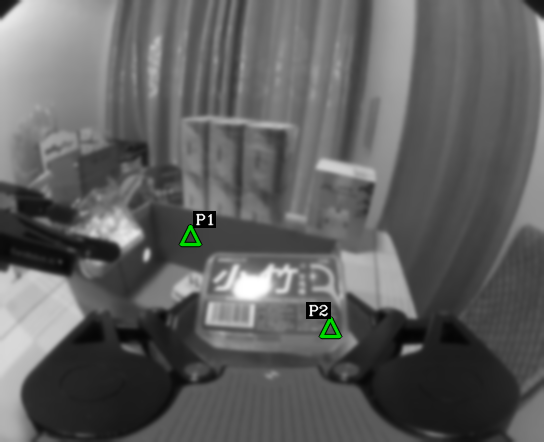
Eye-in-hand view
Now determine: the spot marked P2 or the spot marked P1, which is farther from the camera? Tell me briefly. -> The spot marked P1 is farther.
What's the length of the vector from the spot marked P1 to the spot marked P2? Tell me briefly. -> Somewhere around 0.365m.
